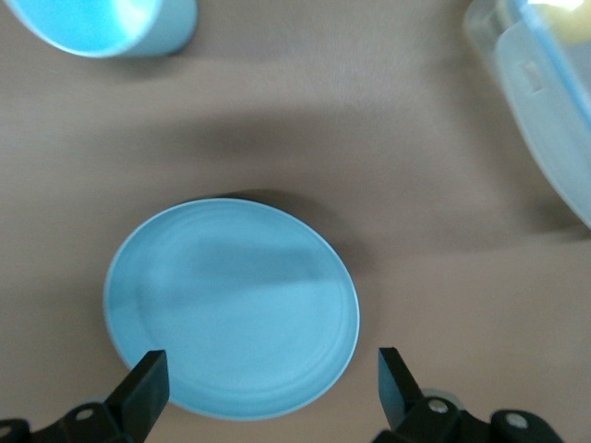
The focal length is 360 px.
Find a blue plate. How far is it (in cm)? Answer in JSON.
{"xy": [224, 283], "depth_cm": 29.4}
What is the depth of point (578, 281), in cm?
28.6
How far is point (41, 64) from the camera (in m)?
0.251
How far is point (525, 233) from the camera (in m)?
0.276
